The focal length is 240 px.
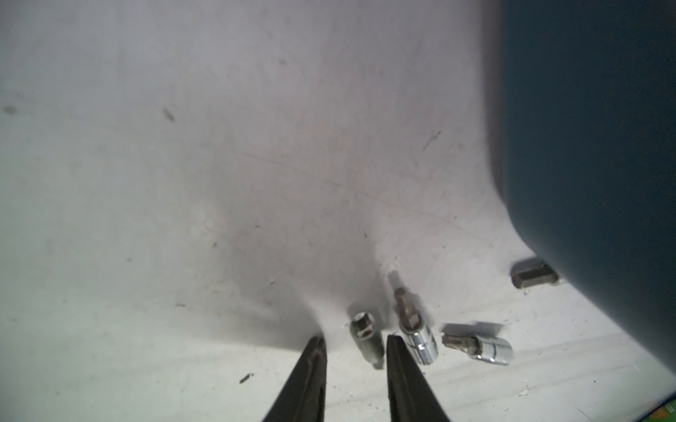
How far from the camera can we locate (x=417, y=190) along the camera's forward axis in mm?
74

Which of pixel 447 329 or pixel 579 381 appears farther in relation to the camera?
pixel 579 381

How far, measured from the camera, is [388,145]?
0.214ft

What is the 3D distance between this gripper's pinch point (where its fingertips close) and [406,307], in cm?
2.9

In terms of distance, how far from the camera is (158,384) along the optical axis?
0.088 meters

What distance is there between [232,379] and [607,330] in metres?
0.223

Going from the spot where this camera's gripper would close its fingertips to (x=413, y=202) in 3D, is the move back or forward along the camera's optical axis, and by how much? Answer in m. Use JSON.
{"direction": "back", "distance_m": 0.019}

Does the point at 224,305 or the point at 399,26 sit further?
the point at 224,305

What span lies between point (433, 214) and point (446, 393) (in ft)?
0.408

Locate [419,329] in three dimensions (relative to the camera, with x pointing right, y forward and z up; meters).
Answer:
(0.033, 0.100, -0.047)

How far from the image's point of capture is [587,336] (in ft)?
0.491

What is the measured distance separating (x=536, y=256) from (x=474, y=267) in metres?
0.030

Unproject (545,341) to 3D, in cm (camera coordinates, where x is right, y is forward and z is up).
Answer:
(12.0, 14.0, -7.3)

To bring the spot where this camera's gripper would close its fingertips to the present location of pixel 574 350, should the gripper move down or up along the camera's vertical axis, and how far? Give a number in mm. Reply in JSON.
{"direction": "down", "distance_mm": 35}

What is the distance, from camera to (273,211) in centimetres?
6.7

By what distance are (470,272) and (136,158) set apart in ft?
0.376

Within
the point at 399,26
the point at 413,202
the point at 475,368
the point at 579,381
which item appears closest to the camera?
the point at 399,26

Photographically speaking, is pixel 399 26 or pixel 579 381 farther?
pixel 579 381

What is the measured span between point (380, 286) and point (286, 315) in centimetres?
3.6

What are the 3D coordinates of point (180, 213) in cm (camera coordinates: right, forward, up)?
(-4.3, 6.2, -0.1)

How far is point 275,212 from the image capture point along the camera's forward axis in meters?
0.067

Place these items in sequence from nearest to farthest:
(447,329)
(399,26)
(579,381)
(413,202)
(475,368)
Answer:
(399,26), (413,202), (447,329), (475,368), (579,381)

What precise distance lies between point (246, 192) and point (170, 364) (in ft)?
0.231

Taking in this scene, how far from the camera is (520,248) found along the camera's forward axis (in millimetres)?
98

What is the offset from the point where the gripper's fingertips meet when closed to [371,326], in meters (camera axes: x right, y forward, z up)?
(0.012, 0.002, 0.006)

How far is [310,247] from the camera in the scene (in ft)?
0.247

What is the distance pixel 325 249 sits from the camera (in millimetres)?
77
